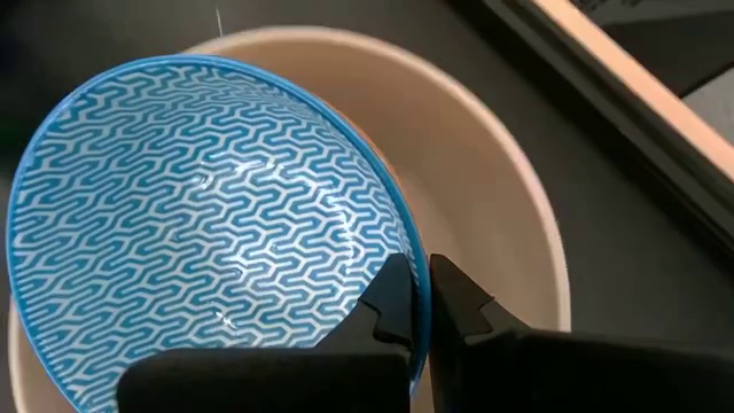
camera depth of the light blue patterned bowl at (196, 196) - 133 millimeters
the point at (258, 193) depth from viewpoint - 131 millimeters
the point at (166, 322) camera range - 131 millimeters
